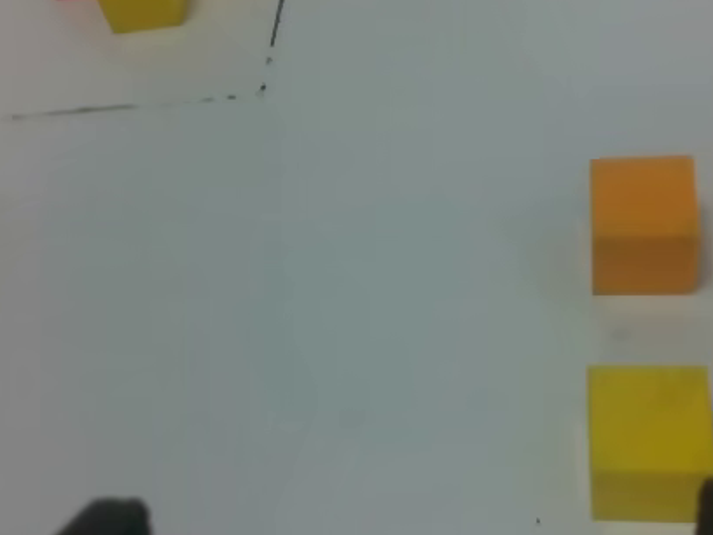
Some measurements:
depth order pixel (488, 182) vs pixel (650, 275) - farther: pixel (488, 182)
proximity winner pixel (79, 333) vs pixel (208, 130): pixel (79, 333)
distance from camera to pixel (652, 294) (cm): 43
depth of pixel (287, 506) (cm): 40
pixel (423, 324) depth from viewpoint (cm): 44
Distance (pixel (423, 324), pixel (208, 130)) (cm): 17
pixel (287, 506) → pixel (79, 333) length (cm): 13
